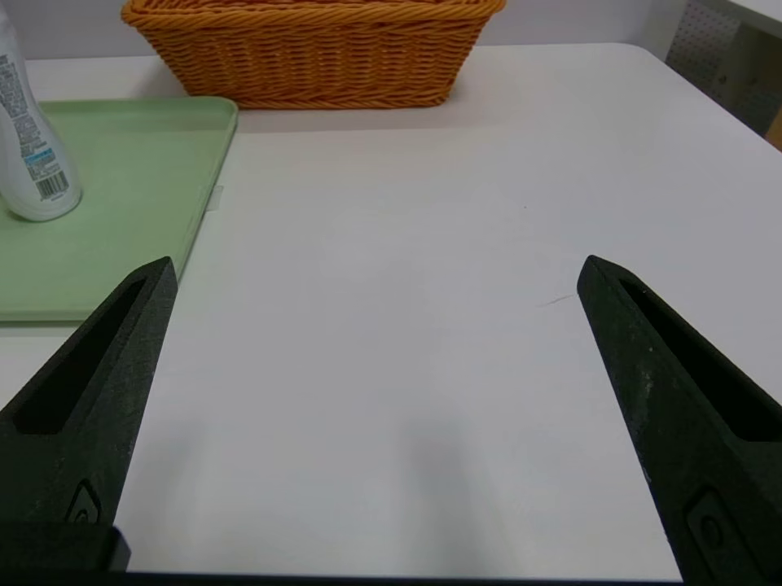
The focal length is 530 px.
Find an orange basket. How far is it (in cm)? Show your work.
Location: (273, 54)
Edge pixels: (159, 54), (467, 54)
Apparent span = 467 - 159 = 308 px
True span ~ 24.2 cm
Distance = focal length * true span / apparent span = 530 * 24.2 / 308 = 41.6 cm
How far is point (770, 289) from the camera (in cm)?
26.8
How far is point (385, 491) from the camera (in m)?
0.196
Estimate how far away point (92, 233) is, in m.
0.325
